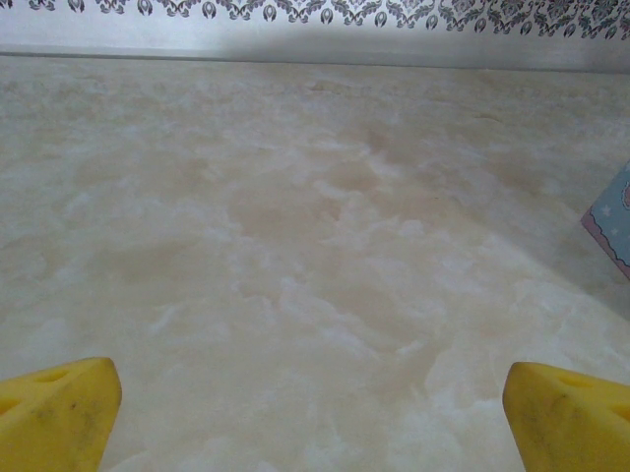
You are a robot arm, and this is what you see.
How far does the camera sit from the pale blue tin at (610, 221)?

Close to 24.4 centimeters.

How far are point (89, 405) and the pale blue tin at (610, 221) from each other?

It's about 29.3 centimeters.

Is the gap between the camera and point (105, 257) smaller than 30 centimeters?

Yep.

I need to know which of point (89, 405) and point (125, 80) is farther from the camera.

Point (125, 80) is the farther one.

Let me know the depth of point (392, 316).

The depth is 19.8 centimeters.

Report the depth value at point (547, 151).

Its depth is about 33.3 centimeters.

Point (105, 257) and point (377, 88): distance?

About 30.0 centimeters.

